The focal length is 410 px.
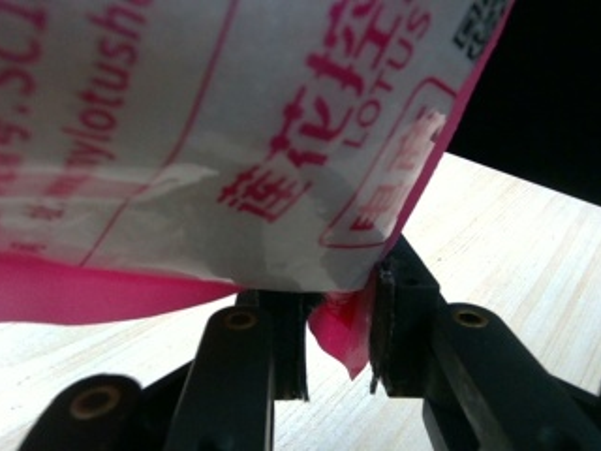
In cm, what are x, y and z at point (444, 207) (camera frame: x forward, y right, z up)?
(27.0, 9.5, 1.2)

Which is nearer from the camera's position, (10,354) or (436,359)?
(436,359)

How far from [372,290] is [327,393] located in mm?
86

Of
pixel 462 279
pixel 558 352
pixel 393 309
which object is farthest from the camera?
pixel 462 279

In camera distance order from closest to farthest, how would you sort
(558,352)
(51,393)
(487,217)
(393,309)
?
(393,309)
(51,393)
(558,352)
(487,217)

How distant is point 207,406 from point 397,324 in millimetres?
38

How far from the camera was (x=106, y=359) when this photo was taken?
157mm

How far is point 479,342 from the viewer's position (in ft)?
0.211

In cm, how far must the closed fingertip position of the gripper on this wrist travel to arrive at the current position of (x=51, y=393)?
11.5

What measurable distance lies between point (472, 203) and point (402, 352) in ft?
0.737

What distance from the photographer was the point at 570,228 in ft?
0.855

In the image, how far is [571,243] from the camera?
24.6cm

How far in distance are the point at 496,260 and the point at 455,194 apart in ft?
0.235

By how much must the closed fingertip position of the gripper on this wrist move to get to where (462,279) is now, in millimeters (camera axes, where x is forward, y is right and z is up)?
(98, 75, -20)

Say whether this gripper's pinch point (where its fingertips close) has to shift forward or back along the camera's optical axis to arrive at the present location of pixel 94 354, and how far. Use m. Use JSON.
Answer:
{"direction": "forward", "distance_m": 0.045}

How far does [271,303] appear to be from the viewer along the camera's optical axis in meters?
0.078

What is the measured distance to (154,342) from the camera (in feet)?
0.541

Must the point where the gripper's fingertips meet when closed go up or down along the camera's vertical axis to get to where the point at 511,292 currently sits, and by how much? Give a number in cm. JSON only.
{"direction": "down", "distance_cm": 2.6}

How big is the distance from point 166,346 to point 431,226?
0.167m

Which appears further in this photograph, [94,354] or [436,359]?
[94,354]

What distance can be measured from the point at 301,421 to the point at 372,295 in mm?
82

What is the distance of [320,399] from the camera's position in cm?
15.0

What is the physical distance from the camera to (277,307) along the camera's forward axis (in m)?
0.078

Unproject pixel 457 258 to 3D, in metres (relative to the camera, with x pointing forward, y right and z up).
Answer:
(0.226, 0.087, -0.018)

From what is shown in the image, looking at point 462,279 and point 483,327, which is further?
point 462,279

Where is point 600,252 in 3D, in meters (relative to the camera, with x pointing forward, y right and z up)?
(0.239, 0.176, -0.016)

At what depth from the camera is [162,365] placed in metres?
0.156
